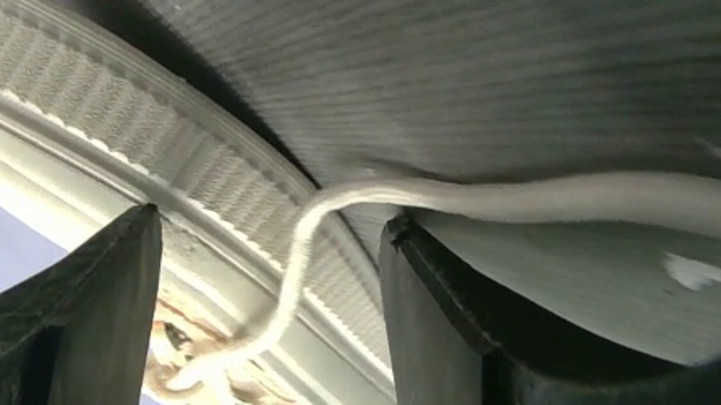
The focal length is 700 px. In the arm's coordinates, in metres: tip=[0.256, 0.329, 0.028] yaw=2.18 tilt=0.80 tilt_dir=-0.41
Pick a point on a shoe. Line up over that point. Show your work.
Shoe: pixel (67, 125)
Spot straight below the gripper: (321, 157)
Gap right in the image ≈ -0.043 m
Gap up in the image ≈ 0.010 m
Image right, in the arm's axes = (cos(yaw), sin(yaw)) = (cos(2.18), sin(2.18)) = (-0.572, 0.820)
Image up, in the arm's axes = (-sin(yaw), cos(yaw)) = (-0.820, -0.572)
Move = gap right × image right + gap up × image up = -0.043 × (-0.572, 0.820) + 0.010 × (-0.820, -0.572) = (0.016, -0.041) m
Goal = tip + move = (0.256, 0.329) + (0.016, -0.041) = (0.272, 0.288) m
Distance to move = √(0.016² + (-0.041)²) = 0.044 m
Lined up before the move (within 0.02 m)? 0.044 ≥ 0.02, so no
